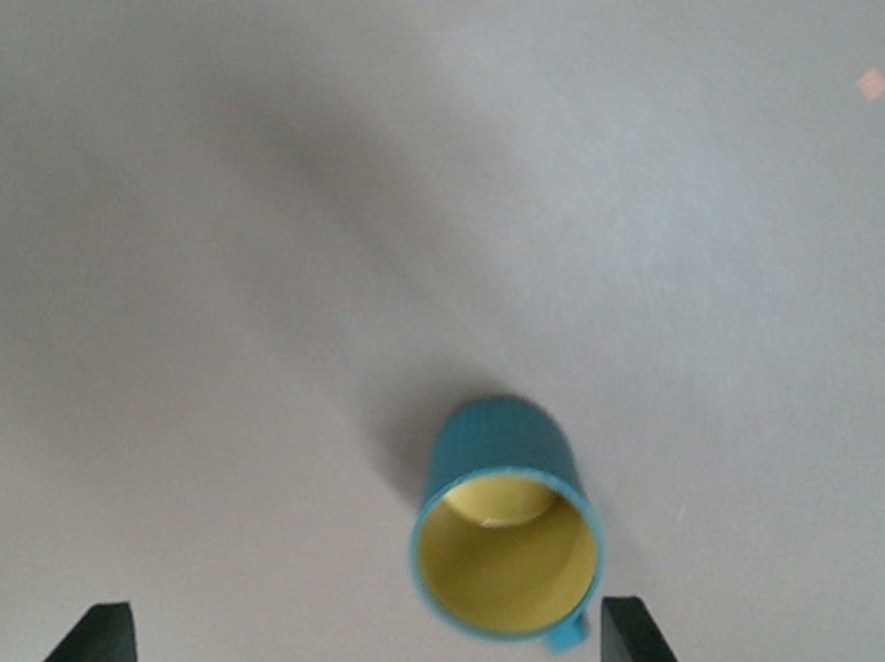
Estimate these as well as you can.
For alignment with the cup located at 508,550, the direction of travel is right.
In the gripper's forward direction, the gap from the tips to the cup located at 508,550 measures 21 centimeters.
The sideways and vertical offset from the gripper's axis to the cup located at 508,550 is 6 centimeters to the right and 7 centimeters down.
